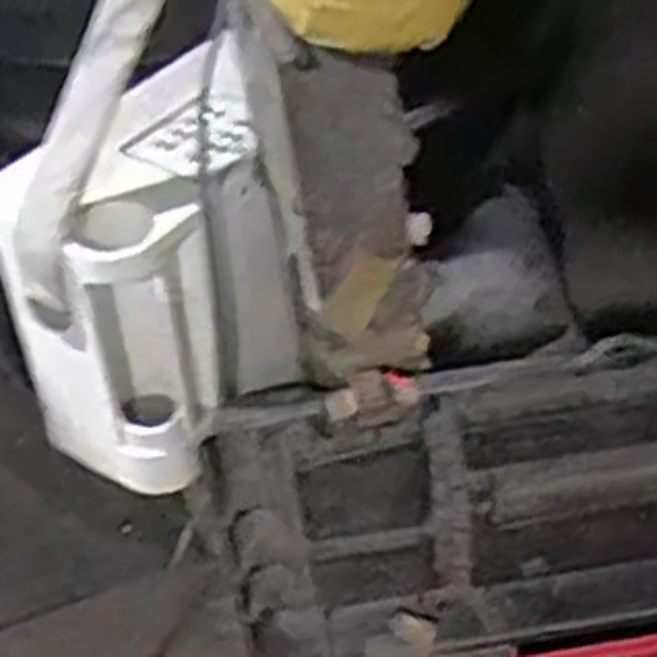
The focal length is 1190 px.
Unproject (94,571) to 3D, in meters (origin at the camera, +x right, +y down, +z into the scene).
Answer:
(-0.189, 0.196, 0.955)

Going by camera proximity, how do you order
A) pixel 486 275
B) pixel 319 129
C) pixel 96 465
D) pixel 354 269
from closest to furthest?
pixel 319 129
pixel 354 269
pixel 96 465
pixel 486 275

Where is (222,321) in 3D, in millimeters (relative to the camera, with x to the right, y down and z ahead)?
(-51, -3, 579)

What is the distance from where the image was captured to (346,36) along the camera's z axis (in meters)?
0.42

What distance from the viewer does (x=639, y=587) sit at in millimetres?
689

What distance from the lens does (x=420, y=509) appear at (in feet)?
2.10

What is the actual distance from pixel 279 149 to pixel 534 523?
0.27m

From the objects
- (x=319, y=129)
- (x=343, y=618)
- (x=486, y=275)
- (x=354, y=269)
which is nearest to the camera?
(x=319, y=129)

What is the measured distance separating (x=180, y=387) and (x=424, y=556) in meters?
0.17

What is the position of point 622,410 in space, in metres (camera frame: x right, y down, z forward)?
(0.149, 0.041, 0.594)

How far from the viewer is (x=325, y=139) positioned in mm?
507

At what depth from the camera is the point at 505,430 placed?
1.966ft

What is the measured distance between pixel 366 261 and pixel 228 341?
81 millimetres

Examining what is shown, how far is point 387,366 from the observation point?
1.954ft

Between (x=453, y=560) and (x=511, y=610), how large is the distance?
2.31 inches

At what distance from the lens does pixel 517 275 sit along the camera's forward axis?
87.3cm

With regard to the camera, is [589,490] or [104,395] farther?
[589,490]

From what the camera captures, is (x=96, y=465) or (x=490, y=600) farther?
(x=490, y=600)

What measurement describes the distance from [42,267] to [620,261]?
814 millimetres

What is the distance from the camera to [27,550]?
98.6 centimetres

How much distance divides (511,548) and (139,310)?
25.4 cm

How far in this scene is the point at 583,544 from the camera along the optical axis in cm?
66.7

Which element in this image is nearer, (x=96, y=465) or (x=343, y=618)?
(x=96, y=465)
